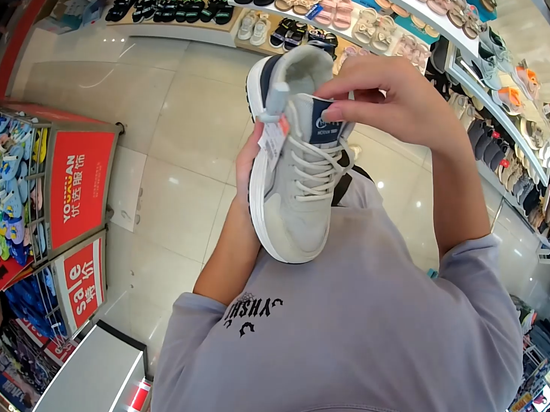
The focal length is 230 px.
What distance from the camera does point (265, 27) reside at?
995mm

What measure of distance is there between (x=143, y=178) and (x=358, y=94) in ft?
5.23

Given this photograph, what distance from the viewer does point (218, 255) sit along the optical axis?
1.105ft

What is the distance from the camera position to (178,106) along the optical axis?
4.220 feet

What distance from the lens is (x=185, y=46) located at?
119.4 cm

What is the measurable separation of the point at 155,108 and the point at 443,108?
1.63m

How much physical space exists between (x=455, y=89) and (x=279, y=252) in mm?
1500

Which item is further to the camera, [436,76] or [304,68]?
[436,76]

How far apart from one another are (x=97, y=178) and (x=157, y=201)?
1.564ft

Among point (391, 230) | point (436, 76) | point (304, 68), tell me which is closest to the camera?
point (304, 68)

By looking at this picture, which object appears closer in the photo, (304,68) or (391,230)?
(304,68)

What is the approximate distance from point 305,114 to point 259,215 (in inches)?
5.05

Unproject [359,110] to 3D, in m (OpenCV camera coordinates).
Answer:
(0.068, -0.078, 0.167)

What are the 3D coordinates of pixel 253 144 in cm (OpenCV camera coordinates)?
(-2.6, -7.4, 26.7)

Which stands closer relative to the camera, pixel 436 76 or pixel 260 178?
pixel 260 178

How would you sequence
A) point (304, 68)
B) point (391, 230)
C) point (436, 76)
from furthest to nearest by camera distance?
point (436, 76) → point (391, 230) → point (304, 68)

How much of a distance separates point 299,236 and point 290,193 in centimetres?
4.9

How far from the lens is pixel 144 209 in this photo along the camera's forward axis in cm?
146.3

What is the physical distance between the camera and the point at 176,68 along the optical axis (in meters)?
1.26

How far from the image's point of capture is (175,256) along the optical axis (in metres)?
1.74

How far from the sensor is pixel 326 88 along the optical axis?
0.568ft

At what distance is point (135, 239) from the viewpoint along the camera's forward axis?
4.939 feet

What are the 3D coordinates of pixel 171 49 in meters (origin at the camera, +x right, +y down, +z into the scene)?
(-0.744, -1.118, 1.238)
